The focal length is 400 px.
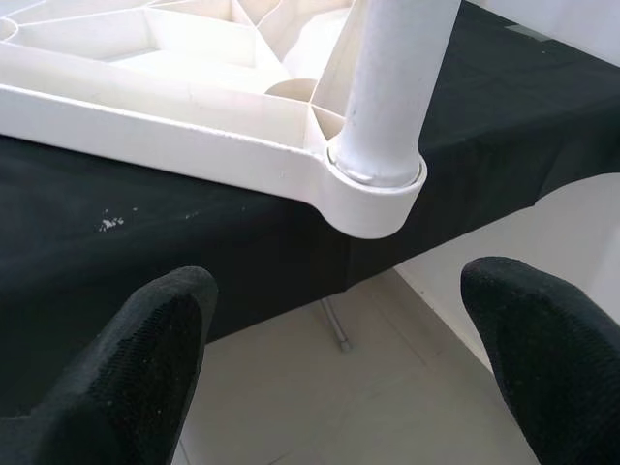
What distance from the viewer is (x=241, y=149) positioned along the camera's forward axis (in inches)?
9.30

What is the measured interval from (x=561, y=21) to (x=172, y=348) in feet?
2.26

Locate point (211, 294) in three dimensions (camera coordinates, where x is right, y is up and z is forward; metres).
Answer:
(-0.025, -0.015, 0.097)

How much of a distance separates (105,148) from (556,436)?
271 millimetres

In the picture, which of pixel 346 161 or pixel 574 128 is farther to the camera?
pixel 574 128

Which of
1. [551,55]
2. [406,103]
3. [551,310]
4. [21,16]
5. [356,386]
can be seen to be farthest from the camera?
[356,386]

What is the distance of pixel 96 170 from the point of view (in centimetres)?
25.1

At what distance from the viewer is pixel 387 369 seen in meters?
0.88

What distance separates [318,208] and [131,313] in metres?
0.19

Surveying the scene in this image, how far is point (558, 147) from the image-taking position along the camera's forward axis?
1.298 feet

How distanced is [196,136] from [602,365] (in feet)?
0.74

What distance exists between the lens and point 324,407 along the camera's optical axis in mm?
826

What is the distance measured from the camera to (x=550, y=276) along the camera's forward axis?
0.08 meters

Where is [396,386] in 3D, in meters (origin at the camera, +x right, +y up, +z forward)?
(0.178, -0.334, 0.861)

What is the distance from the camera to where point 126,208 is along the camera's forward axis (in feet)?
0.77

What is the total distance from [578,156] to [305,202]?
345mm

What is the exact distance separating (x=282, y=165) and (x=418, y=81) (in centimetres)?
9.0

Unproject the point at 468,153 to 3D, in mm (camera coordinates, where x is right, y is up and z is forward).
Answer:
(126, 65, 324)

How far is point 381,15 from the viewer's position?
169 millimetres

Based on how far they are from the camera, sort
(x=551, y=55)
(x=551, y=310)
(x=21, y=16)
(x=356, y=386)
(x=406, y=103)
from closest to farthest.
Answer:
(x=551, y=310), (x=406, y=103), (x=21, y=16), (x=551, y=55), (x=356, y=386)

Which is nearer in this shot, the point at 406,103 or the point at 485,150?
the point at 406,103

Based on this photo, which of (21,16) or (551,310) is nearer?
(551,310)

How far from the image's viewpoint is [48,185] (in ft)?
0.79
